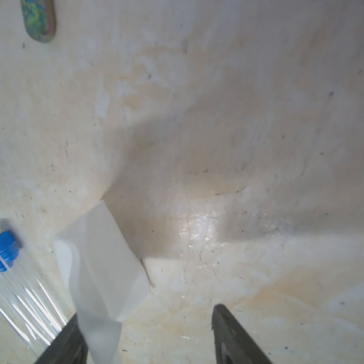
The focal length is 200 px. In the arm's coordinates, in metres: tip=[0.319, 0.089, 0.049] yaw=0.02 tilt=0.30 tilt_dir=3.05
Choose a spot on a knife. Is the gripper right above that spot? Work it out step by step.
Knife: at (39, 18)
Spot straight below the gripper: (172, 253)
Offset right in the image ~ -0.066 m
Offset up in the image ~ 0.114 m
Image right, in the arm's axes = (cos(yaw), sin(yaw)) = (cos(0.02), sin(0.02)) = (1.000, 0.020)
Image up, in the arm's axes = (-sin(yaw), cos(yaw)) = (-0.020, 1.000)
Move = offset right * image right + offset up * image up = -0.066 * (1.000, 0.020) + 0.114 * (-0.020, 1.000) = (-0.068, 0.113) m
New position = tip + move = (0.319, 0.089) + (-0.068, 0.113) = (0.251, 0.202) m
Length of the move = sqrt((-0.068)**2 + 0.113**2) = 0.132 m
Lined up (within 0.02 m)? 0.132 >= 0.02, so no
